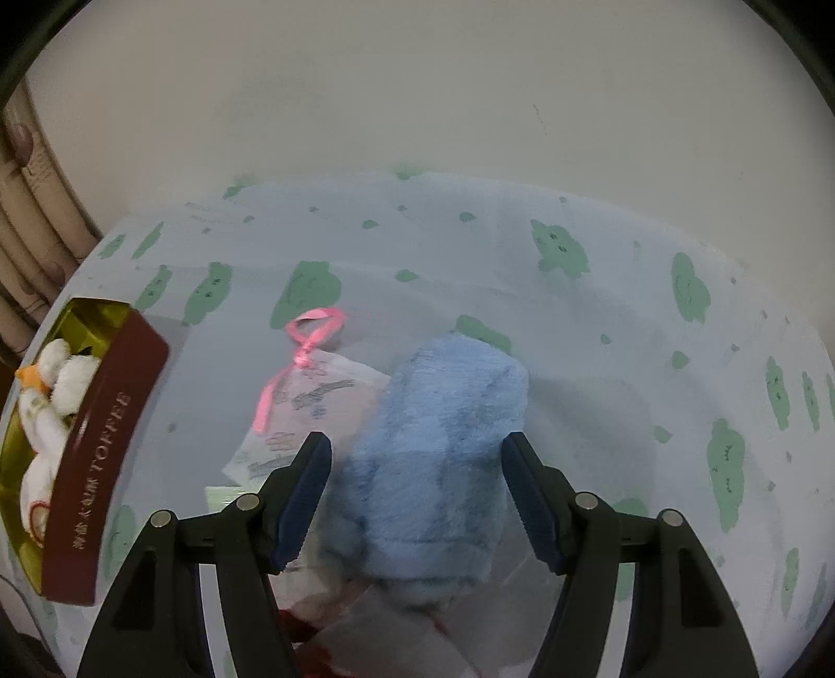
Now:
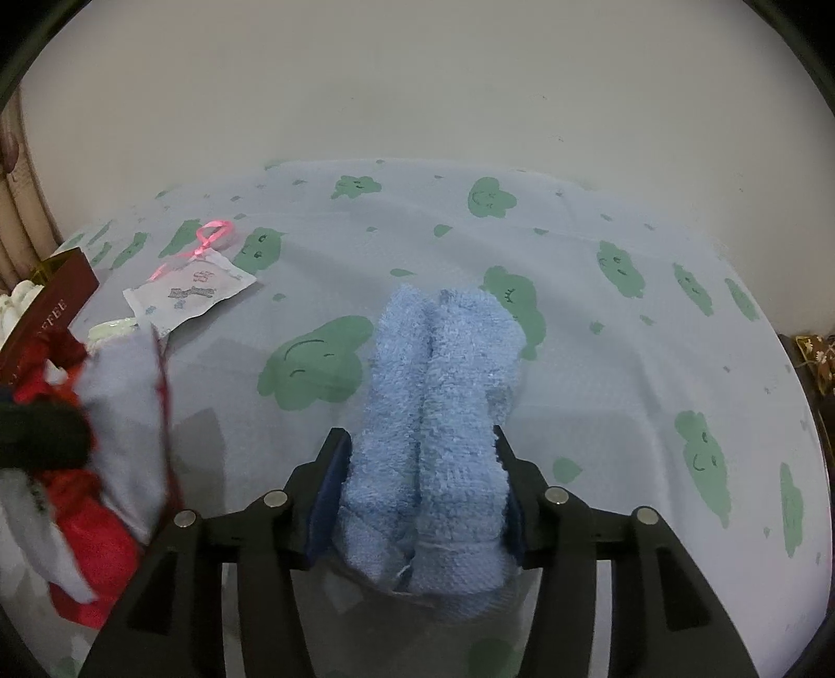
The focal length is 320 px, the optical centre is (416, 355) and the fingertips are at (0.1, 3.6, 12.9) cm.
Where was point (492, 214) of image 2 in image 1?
[695, 317]
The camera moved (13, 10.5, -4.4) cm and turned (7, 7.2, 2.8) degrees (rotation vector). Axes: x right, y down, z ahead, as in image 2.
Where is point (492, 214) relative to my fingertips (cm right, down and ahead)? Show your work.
Same point in image 1: (695, 317)
Lens distortion: too large to triangulate
Estimated depth ≈ 23.6 cm
Right of the camera ≈ 6.1 cm
Down from the camera ≈ -11.4 cm
Offset = (right, down, depth) - fingertips = (6.1, -11.4, 23.6) - (0.1, 3.6, 12.9) = (6.0, -15.0, 10.7) cm
Between the fingers? no
